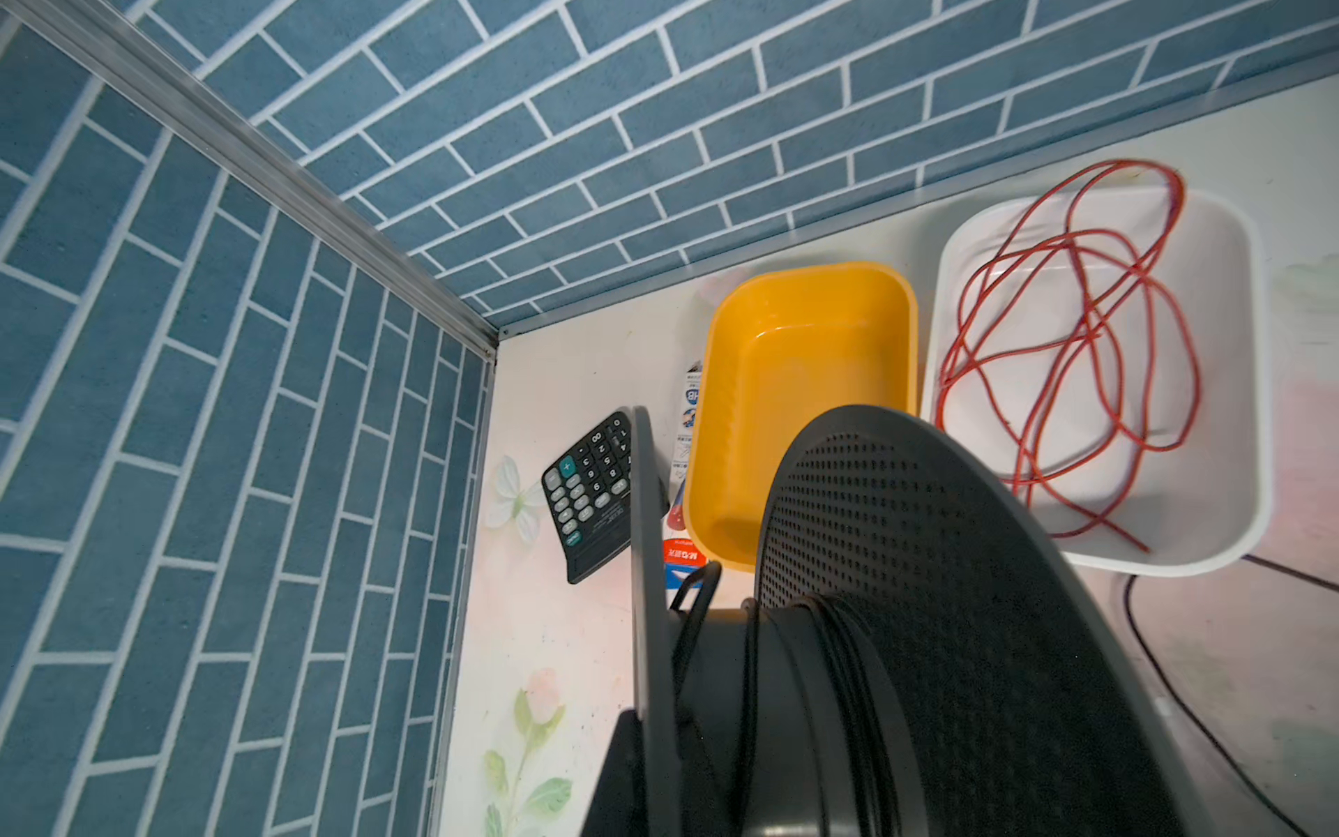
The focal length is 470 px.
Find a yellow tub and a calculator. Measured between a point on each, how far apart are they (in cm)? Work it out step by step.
Yellow tub: at (811, 341), depth ~ 44.3 cm
Calculator: at (588, 480), depth ~ 48.4 cm
Difference in the image plane ~ 25.0 cm
Depth difference = 48.4 - 44.3 = 4.1 cm
Straight-line distance = sqrt(difference in the image plane**2 + depth difference**2) = sqrt(25.0**2 + 4.1**2) = 25.3 cm
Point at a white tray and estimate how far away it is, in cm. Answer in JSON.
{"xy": [1197, 507], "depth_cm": 28.6}
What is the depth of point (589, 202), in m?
0.495
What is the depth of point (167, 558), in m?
0.350
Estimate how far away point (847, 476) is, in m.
0.137
